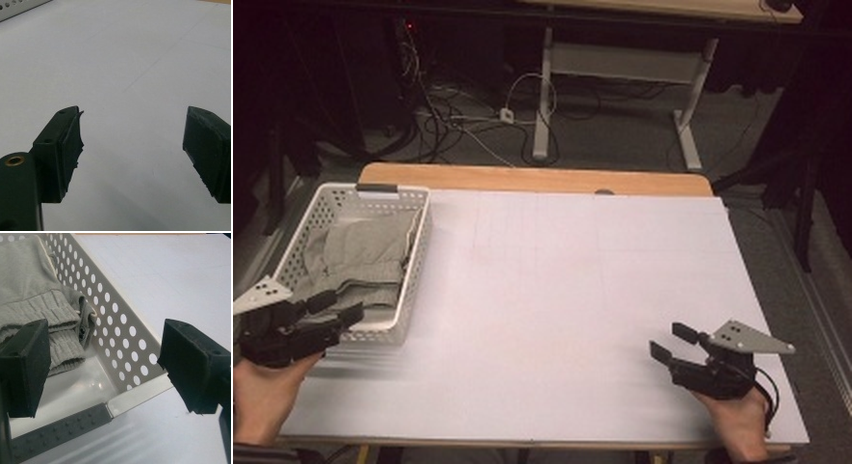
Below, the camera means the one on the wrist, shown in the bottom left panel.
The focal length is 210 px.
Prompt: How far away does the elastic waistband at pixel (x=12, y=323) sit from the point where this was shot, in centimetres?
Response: 15.0 centimetres.

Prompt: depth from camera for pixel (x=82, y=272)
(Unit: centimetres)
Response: 22.5 centimetres.

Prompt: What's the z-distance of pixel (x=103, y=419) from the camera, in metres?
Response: 0.109 metres.

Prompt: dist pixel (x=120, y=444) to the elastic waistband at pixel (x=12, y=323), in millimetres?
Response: 137 millimetres.

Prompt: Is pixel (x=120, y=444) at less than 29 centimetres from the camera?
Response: Yes.

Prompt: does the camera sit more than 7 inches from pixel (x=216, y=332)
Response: Yes.

